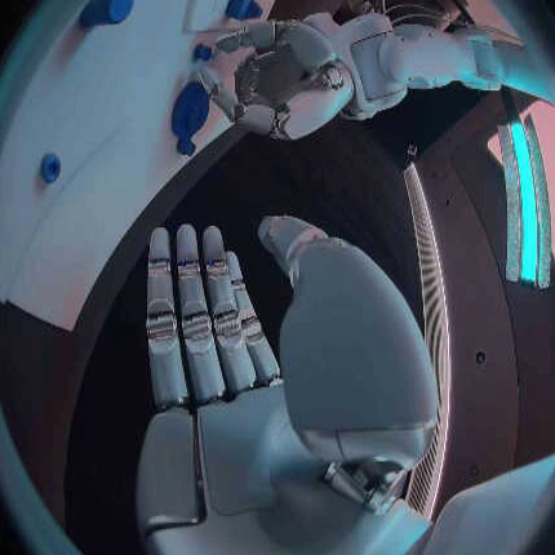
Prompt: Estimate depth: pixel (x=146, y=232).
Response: About 22.9 cm.

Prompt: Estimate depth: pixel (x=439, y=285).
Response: About 106.0 cm.

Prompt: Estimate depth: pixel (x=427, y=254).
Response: About 126.0 cm.

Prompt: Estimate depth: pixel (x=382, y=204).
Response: About 131.8 cm.

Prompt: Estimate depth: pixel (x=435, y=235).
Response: About 124.5 cm.

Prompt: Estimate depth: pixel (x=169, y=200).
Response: About 25.5 cm.

